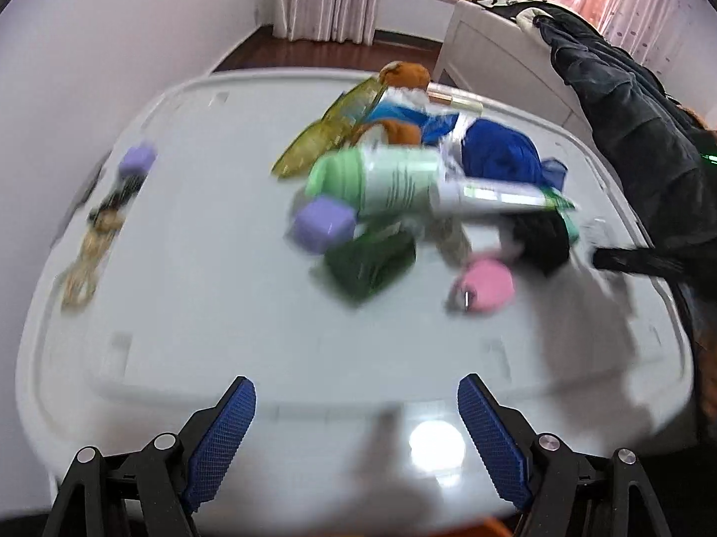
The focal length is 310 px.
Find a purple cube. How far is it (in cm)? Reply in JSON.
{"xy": [324, 224], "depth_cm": 17.7}
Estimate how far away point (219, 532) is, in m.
0.11
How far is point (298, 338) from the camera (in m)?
0.16
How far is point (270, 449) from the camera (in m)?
0.13
